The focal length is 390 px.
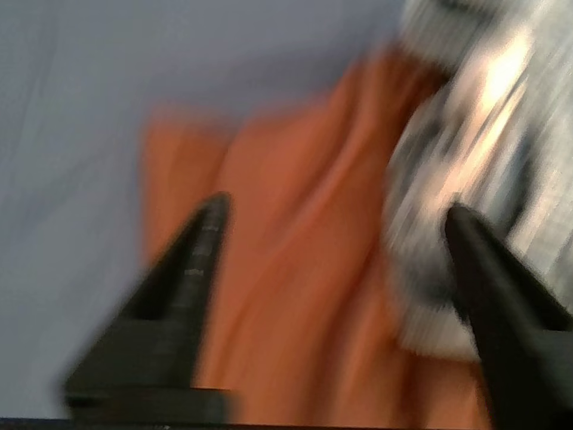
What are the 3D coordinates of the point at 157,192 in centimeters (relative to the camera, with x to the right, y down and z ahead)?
(-7.5, -1.3, 23.3)

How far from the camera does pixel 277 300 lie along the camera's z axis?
21.8 centimetres

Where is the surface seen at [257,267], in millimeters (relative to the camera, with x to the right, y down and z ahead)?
(-16, 29, 220)

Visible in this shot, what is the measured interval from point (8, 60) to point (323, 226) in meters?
0.204

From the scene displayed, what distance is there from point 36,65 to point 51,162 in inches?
2.23

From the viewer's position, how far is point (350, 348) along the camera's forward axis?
0.714 ft

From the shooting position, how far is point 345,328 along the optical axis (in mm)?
222

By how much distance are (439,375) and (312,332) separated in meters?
0.074

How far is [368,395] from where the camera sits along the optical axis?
0.208 metres

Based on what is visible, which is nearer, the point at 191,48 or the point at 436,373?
the point at 436,373

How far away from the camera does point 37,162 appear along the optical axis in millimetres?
227

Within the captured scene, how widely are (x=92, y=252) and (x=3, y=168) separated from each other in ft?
0.218

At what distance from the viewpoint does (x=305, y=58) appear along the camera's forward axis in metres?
0.265

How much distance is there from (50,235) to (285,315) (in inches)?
5.50

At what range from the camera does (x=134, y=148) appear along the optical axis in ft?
0.791

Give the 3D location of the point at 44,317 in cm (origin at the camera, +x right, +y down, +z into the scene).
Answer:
(-13.4, 5.7, 22.0)

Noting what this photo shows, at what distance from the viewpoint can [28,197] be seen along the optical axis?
22.4 cm

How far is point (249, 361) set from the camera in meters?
0.213
